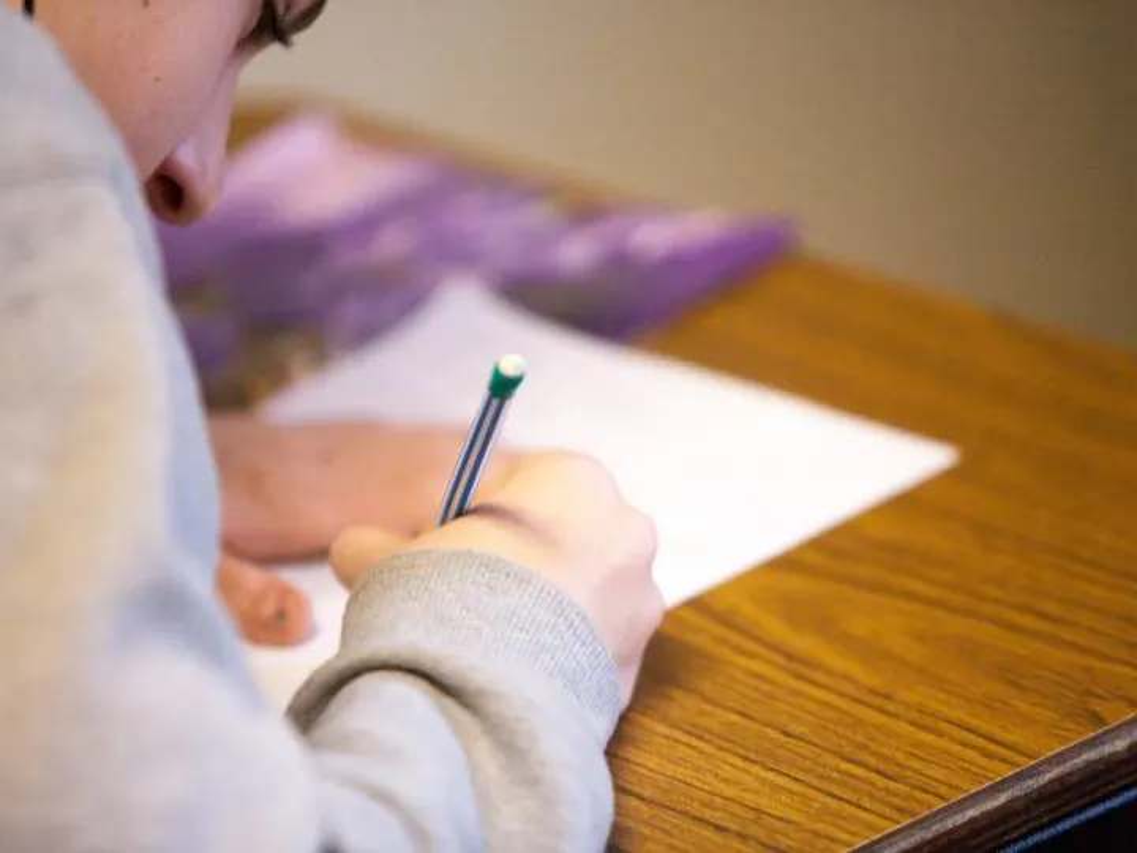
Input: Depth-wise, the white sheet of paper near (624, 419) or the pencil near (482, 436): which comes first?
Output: the pencil
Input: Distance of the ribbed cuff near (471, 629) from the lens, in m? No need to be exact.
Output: 0.69 metres
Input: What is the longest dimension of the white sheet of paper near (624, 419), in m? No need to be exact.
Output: 0.25 metres
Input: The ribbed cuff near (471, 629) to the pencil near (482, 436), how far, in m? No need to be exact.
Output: 0.07 metres
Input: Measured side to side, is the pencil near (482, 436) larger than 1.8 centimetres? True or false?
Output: false
